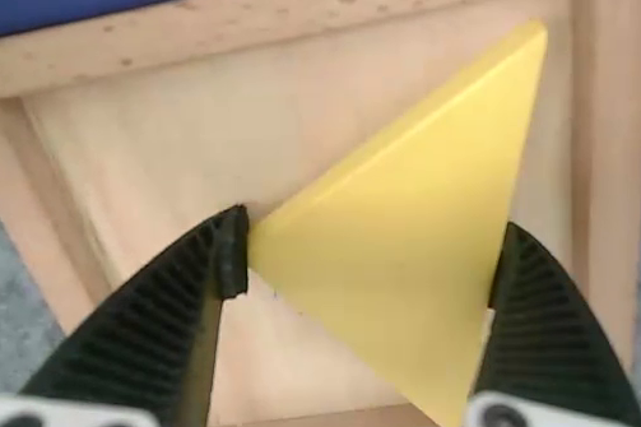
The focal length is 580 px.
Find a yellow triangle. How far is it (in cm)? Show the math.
Location: (381, 251)
Edges: (306, 187), (503, 229)
Span in the image = √((503 - 306)² + (229 - 187)²) = 201 px
Real span ≈ 3.9 cm
Distance from the camera = focal length · real span / span in the image = 580 · 3.9 / 201 = 11.3 cm
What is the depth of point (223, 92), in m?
0.122
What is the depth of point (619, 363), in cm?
8.5
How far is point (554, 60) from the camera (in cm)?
11.7
